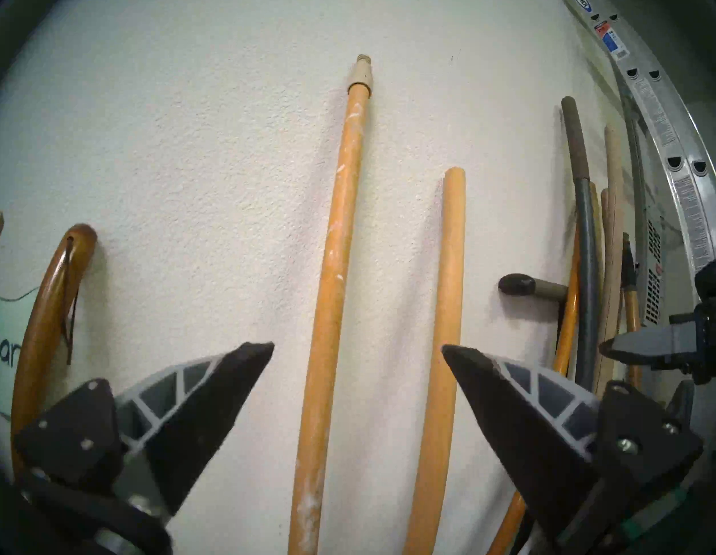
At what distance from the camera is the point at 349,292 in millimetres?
337

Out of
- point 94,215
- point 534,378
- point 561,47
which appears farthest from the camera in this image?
point 561,47

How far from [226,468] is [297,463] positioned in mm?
137

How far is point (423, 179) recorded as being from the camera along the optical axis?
387 mm

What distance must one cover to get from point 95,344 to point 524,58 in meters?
0.879

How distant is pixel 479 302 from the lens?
17.15 inches

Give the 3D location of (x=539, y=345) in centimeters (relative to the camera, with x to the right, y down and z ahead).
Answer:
(35.7, 13.3, 51.1)

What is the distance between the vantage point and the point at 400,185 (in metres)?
0.370

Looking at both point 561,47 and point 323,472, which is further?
point 561,47

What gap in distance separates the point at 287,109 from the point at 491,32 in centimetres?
49.8

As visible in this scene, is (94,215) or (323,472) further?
(94,215)

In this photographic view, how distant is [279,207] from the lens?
0.301 m

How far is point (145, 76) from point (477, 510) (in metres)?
0.822

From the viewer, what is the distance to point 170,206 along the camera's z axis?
25.3 cm

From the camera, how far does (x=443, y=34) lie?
1.346 ft

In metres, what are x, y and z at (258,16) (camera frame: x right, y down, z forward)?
(-0.124, -0.322, 0.282)

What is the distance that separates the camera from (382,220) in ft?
1.172

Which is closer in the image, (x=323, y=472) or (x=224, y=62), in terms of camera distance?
(x=323, y=472)

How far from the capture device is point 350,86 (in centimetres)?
30.8

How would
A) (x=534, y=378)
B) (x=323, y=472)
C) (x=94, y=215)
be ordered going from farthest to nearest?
(x=94, y=215) > (x=323, y=472) > (x=534, y=378)

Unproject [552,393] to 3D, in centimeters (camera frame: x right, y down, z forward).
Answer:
(5.3, 3.2, 6.8)

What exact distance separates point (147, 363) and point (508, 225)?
548 millimetres

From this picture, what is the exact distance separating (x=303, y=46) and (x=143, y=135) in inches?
8.65
